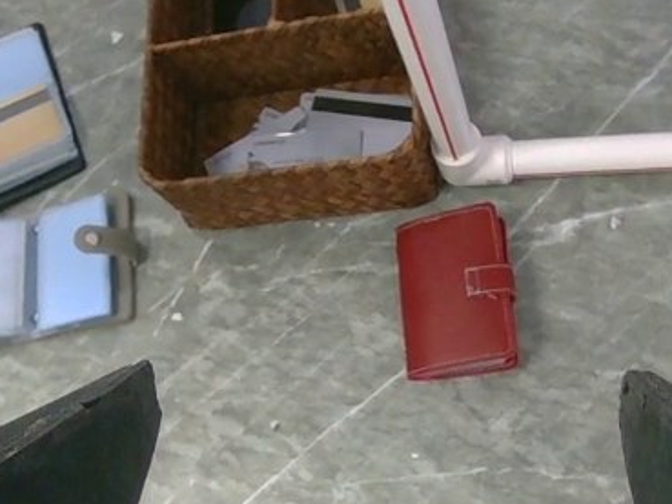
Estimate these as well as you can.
- Is the left half of the image free of the part of the basket at pixel (215, 73)?
- no
- If the red wallet at pixel (450, 242) slid sideways at a constant speed, which way, left or right, would get it out of the photo later?
- left
